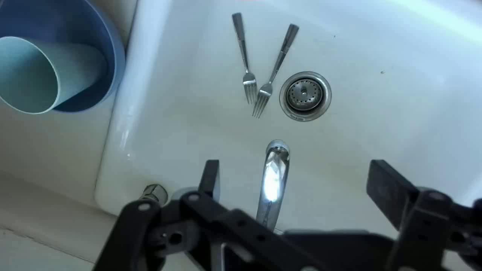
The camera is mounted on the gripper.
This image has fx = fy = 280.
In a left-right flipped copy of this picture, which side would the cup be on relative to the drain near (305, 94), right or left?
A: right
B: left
A
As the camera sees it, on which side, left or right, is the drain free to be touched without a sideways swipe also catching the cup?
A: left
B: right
B
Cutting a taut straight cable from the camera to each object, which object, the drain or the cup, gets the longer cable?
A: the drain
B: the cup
A
